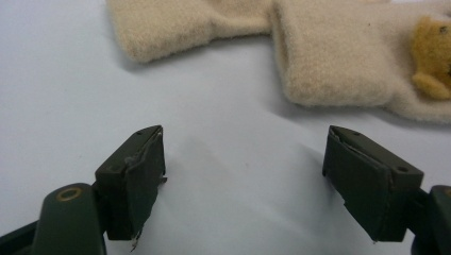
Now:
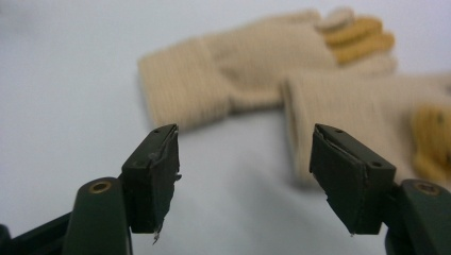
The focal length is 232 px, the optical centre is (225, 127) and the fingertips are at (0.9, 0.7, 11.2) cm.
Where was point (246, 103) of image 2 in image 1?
[229, 27]
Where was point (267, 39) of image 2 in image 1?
out of view
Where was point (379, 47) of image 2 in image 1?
out of view
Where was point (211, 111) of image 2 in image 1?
[189, 35]
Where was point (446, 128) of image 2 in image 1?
[450, 37]
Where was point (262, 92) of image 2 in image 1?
[247, 16]
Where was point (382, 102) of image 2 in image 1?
[379, 21]
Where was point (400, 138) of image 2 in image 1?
[398, 56]
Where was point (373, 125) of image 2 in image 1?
[371, 42]
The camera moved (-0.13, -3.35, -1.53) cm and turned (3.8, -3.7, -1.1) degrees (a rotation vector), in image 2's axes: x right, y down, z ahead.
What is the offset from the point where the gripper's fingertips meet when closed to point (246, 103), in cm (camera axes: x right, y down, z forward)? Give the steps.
Same point in image 1: (229, 27)
Lens distortion: small
Without the rotation = (229, 27) rotated by (-3.8, 3.7, 1.1) degrees = (245, 45)
Shift in y = 45 - 103 = -58 px
Pixels from centre = 45 - 127 = -82 px
Depth = (focal length * move down - pixels from centre * move ahead) / shift = (232 * (-3.35) - (-82) * (-1.53)) / (-58) = (-777.2 - 125.46) / (-58) = -902.66 / (-58) = 15.6 cm
Right of the camera = (x - centre x) * depth / focal length = (246 - 225) * 15.6 / 232 = 1.4 cm
Down from the camera = (y - centre y) * depth / focal length = (103 - 127) * 15.6 / 232 = -1.6 cm
From the fingertips = (right, down, depth) - fingertips = (1.4, -1.6, 15.6) - (0.9, 0.7, 11.2) = (0.5, -2.3, 4.4) cm
Is that point where the fingertips would close? no
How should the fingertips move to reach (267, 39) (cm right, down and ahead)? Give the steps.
Same point in image 1: out of view, so can't triangulate
Depth by eye ≈ 17.3 cm
Right of the camera = (x - centre x) * depth / focal length = (267 - 225) * 17.3 / 232 = 3.1 cm
Down from the camera = (y - centre y) * depth / focal length = (39 - 127) * 17.3 / 232 = -6.6 cm
From the fingertips = (right, down, depth) - fingertips = (3.1, -6.6, 17.3) - (0.9, 0.7, 11.2) = (2.2, -7.3, 6.1) cm
Is that point where the fingertips would close? no
